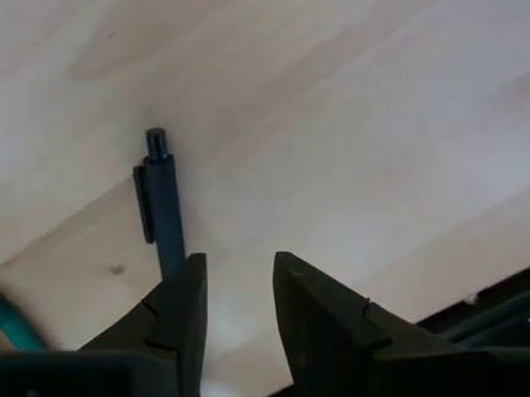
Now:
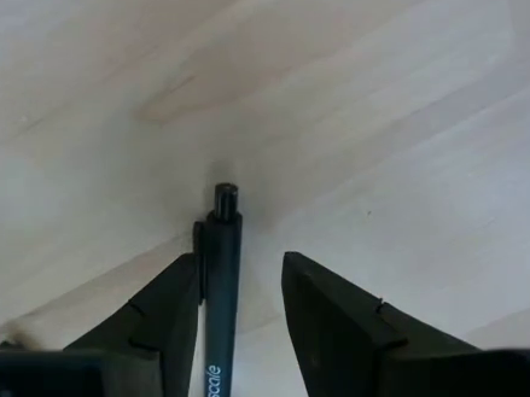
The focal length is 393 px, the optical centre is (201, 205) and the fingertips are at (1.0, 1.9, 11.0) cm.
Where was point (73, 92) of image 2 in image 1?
[12, 57]
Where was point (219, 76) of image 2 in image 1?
[135, 31]
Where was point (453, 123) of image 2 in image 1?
[352, 57]
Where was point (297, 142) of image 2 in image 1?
[212, 85]
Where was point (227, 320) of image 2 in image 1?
[175, 254]
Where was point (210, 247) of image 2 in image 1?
[148, 186]
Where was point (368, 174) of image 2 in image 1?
[281, 110]
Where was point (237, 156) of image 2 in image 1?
[161, 102]
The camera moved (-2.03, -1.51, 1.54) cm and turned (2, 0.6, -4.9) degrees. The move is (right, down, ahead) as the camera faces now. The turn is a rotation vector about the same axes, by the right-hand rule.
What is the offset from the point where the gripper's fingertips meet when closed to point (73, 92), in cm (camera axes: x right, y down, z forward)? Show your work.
Same point in image 1: (12, 57)
Lens distortion: small
Without the rotation = (12, 57) rotated by (-2, -0.6, 4.9) degrees = (22, 56)
Shift in x = 22 - 73 = -51 px
Pixels from centre = 22 - 201 = -179 px
Depth = (focal length * move right - pixels from centre * move ahead) / shift = (393 * (-2.03) - (-179) * 1.54) / (-51) = (-797.79 - (-275.66)) / (-51) = -522.13 / (-51) = 10.2 cm
Right of the camera = (x - centre x) * depth / focal length = (73 - 201) * 10.2 / 393 = -3.3 cm
Down from the camera = (y - centre y) * depth / focal length = (92 - 205) * 10.2 / 393 = -2.9 cm
Offset = (right, down, depth) - fingertips = (-3.3, -2.9, 10.2) - (1.0, 1.9, 11.0) = (-4.3, -4.8, -0.8) cm
If I closed now, would that point be between the fingertips? no
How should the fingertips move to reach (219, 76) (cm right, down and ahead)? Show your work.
Same point in image 1: (135, 31)
Lens distortion: small
Without the rotation = (135, 31) rotated by (-2, -0.6, 4.9) degrees = (146, 42)
Shift in x = 146 - 219 = -73 px
Pixels from centre = 146 - 201 = -55 px
Depth = (focal length * move right - pixels from centre * move ahead) / shift = (393 * (-2.03) - (-55) * 1.54) / (-73) = (-797.79 - (-84.7)) / (-73) = -713.09 / (-73) = 9.8 cm
Right of the camera = (x - centre x) * depth / focal length = (219 - 201) * 9.8 / 393 = 0.4 cm
Down from the camera = (y - centre y) * depth / focal length = (76 - 205) * 9.8 / 393 = -3.2 cm
Offset = (right, down, depth) - fingertips = (0.4, -3.2, 9.8) - (1.0, 1.9, 11.0) = (-0.6, -5.1, -1.2) cm
If I closed now, would that point be between the fingertips? no
